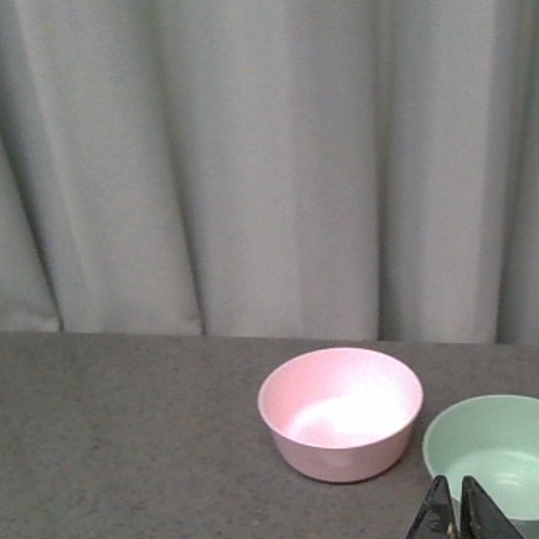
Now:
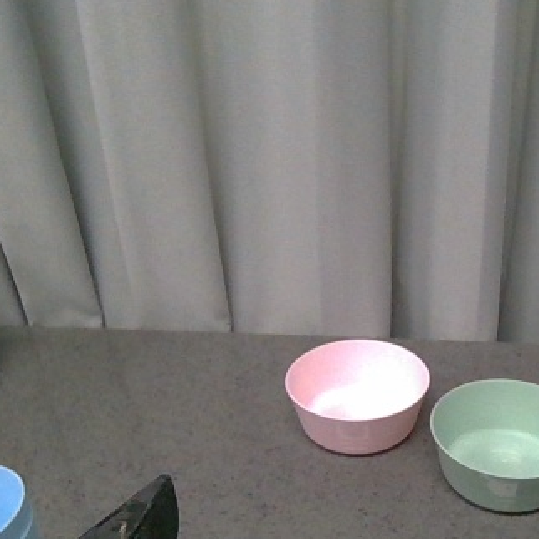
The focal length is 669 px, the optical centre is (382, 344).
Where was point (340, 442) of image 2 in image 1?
[322, 469]
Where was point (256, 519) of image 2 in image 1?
out of view
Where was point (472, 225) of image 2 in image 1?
[469, 216]
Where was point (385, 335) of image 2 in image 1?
[373, 337]
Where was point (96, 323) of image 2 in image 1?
[51, 326]
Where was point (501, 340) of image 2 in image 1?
[500, 342]
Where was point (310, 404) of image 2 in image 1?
[287, 428]
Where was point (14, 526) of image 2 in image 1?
out of view
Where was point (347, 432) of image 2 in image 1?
[329, 459]
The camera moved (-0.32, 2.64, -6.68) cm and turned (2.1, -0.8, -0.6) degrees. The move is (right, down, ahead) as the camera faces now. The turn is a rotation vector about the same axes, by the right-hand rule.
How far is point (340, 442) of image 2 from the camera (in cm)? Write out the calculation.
Match in image 1: (322, 469)
Lens distortion: small
Corrected for the turn = (322, 469) rotated by (-2.1, 0.8, 0.6) degrees = (330, 494)
Shift in y = 494 − 442 = 52 px
Pixels from centre = 494 − 344 = 150 px
Depth = (focal length × move down − pixels from centre × move ahead) / shift = (669 × 2.64 − 150 × (-6.68)) / 52 = (1766.16 − (-1002)) / 52 = 2768.16 / 52 = 53.2 cm
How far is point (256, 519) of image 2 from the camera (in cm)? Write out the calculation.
Match in image 1: out of view, so can't triangulate
Depth ≈ 48.4 cm
